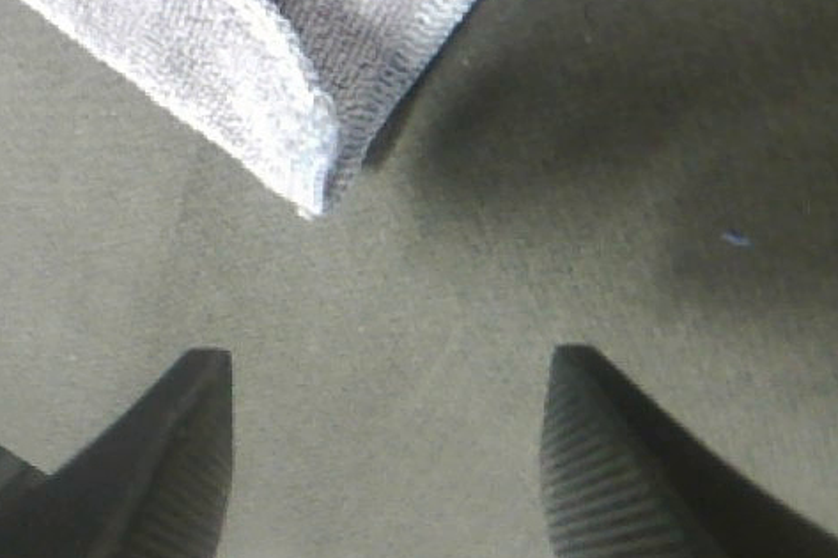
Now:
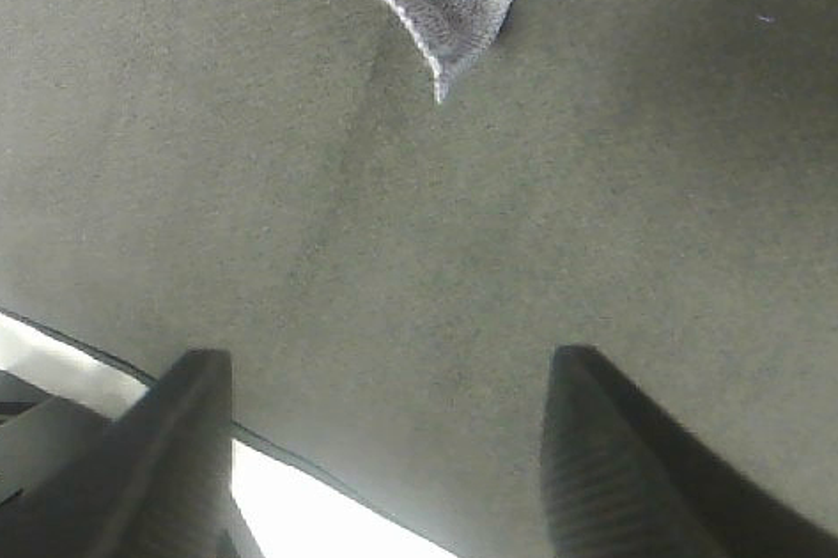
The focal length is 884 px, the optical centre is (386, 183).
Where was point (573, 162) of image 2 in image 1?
[458, 345]
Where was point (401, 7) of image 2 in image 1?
[218, 135]
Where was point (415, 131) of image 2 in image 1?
[250, 278]
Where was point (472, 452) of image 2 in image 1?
out of view
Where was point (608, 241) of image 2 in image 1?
[505, 438]
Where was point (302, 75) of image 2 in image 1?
[95, 190]
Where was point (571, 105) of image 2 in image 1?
[455, 281]
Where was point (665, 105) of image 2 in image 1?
[583, 301]
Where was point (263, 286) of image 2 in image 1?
[83, 410]
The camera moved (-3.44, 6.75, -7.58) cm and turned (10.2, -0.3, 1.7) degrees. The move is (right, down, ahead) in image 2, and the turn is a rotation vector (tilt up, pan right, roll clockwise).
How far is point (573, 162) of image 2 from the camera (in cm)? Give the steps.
In image 1: (458, 345)
Lens distortion: small
Corrected for the turn = (458, 345) rotated by (-10.2, 0.3, -1.7) degrees = (474, 513)
Shift in y = 513 - 162 = 351 px
Pixels from centre = 513 - 183 = 330 px
Depth = (focal length × move down - pixels from centre × move ahead) / shift = (884 × 6.75 - 330 × (-7.58)) / 351 = (5967 - (-2501.4)) / 351 = 8468.4 / 351 = 24.1 cm
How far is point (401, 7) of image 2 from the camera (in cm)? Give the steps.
In image 1: (218, 135)
Lens distortion: small
Corrected for the turn = (218, 135) rotated by (-10.2, 0.3, -1.7) degrees = (223, 298)
Shift in y = 298 - 7 = 291 px
Pixels from centre = 298 - 183 = 115 px
Depth = (focal length × move down - pixels from centre × move ahead) / shift = (884 × 6.75 - 115 × (-7.58)) / 291 = (5967 - (-871.7)) / 291 = 6838.7 / 291 = 23.5 cm
